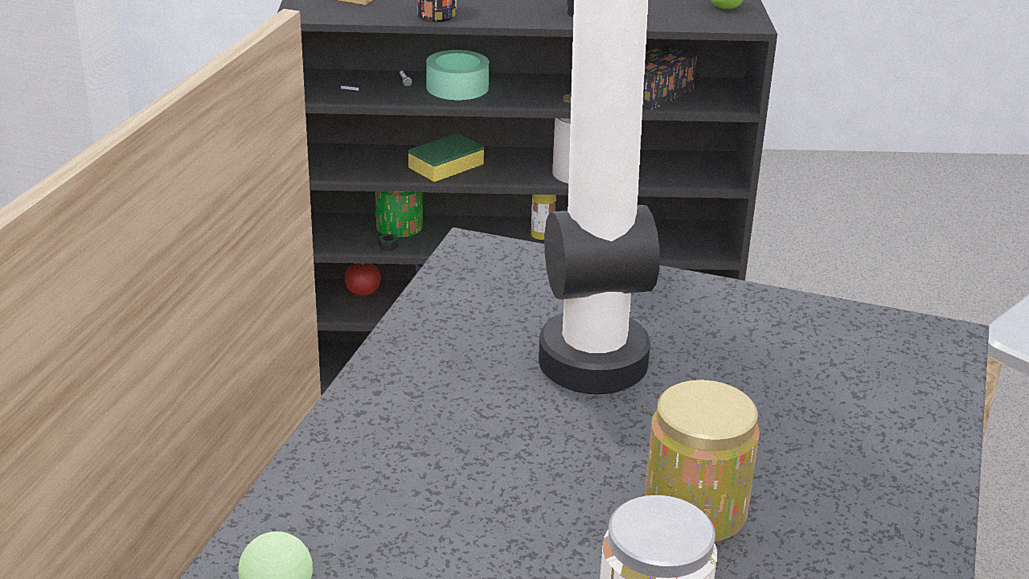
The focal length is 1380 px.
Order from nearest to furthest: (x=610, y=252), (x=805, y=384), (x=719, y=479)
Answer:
(x=719, y=479) < (x=610, y=252) < (x=805, y=384)

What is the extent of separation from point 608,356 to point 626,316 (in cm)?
4.2

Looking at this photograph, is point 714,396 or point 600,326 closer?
point 714,396

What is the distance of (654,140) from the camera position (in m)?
2.526

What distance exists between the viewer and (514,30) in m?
2.242

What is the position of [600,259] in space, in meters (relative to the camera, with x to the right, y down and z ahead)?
(0.078, -0.028, 1.266)

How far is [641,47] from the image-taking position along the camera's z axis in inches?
47.38

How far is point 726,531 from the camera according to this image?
1.145m

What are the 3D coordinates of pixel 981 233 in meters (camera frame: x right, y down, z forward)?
(1.090, -0.131, 3.233)

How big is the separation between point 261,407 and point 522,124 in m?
1.015

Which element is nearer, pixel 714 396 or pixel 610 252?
pixel 714 396

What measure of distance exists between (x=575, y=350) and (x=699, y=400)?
0.222 metres

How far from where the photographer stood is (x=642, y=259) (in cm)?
127.5

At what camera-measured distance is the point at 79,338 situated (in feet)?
4.071

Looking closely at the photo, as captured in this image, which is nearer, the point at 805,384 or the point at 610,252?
the point at 610,252

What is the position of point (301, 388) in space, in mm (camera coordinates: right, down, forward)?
(-269, 126, 1754)

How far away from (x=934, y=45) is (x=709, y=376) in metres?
2.367

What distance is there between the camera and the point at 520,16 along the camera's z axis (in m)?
2.289

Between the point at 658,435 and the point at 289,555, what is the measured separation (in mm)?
309

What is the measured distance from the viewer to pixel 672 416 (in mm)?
1114

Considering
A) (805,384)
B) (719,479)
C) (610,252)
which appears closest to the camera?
(719,479)

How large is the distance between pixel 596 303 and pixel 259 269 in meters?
0.457

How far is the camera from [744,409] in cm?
112.5
